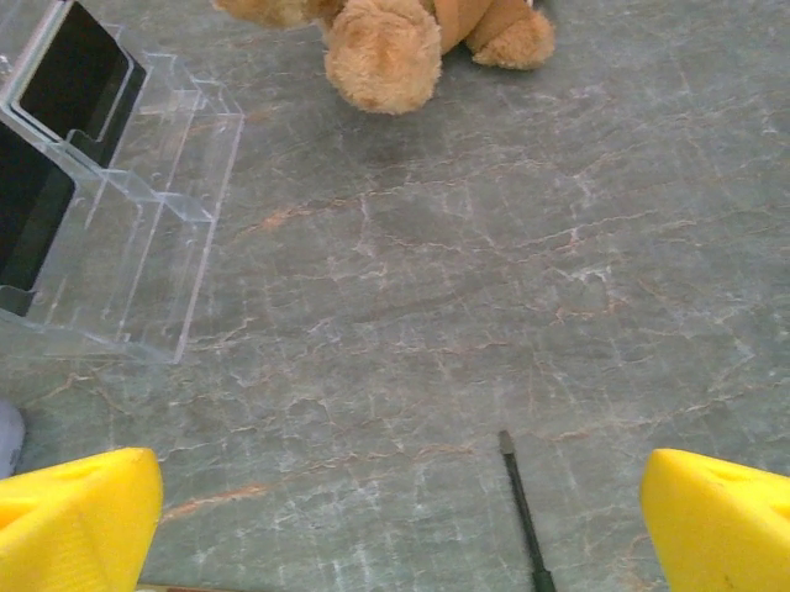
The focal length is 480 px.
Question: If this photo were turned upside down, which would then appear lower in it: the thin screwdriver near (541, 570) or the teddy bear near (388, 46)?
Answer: The teddy bear.

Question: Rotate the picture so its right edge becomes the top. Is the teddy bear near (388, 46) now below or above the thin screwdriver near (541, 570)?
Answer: Below.

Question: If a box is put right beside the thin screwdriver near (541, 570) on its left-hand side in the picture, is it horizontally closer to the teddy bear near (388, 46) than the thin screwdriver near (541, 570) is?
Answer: Yes.

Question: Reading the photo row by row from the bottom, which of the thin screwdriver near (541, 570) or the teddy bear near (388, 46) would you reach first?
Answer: The thin screwdriver.

